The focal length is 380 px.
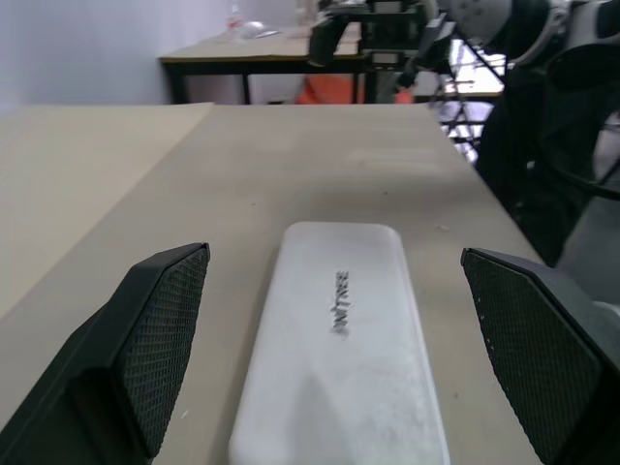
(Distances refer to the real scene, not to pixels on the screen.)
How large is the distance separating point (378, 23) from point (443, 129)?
1.109 feet

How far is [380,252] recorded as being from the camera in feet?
0.916

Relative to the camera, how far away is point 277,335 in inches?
8.20

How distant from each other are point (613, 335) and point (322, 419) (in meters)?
0.133

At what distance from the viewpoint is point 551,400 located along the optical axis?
0.217 ft

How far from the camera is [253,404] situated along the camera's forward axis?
0.172 metres

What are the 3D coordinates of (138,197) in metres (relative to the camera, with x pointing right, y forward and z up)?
(-0.173, 0.383, 0.037)

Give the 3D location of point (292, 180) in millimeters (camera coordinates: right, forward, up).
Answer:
(-19, 406, 56)

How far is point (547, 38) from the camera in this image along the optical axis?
0.346 m

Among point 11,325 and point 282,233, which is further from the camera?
point 282,233

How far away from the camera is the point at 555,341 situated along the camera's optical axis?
0.065m

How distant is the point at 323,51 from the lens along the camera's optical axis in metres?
0.316

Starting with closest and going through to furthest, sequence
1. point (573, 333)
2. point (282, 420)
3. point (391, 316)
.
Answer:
1. point (573, 333)
2. point (282, 420)
3. point (391, 316)

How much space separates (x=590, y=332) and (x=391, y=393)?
0.132 m

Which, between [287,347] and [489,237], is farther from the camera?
[489,237]

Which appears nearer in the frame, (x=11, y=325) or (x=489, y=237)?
(x=11, y=325)

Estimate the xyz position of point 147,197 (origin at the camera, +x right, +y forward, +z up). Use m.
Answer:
(-0.163, 0.382, 0.037)

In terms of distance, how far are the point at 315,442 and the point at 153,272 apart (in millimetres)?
121

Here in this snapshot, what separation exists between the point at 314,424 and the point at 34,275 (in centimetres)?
24.1

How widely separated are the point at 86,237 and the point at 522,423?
341 mm

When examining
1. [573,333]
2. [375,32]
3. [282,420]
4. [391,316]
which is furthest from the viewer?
[375,32]

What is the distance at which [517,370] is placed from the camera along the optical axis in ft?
0.250

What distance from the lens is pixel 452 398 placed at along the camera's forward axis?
0.181 metres
